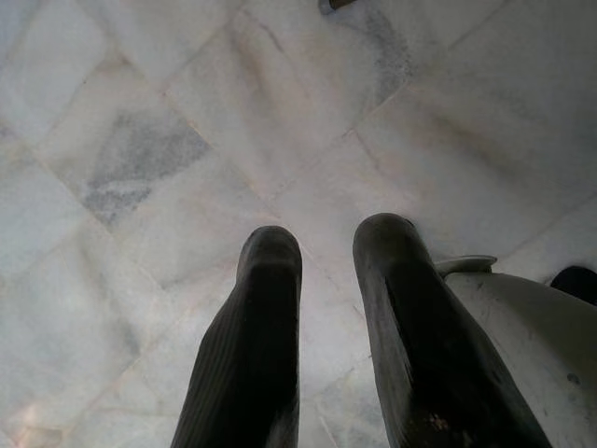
**Question:** Depth to the point at (553, 216), please. Measure in centimeters. Roughly is fine. Number only.
**Answer:** 61

**Question:** At what distance from the camera does the point at (544, 350) appear? Measure in centimeters. Roughly is fine. Number only.
**Answer:** 16

**Question:** how far apart the point at (553, 216) and the point at (284, 181)
Measure in centimeters. Roughly is fine. Number only.
**Answer:** 44

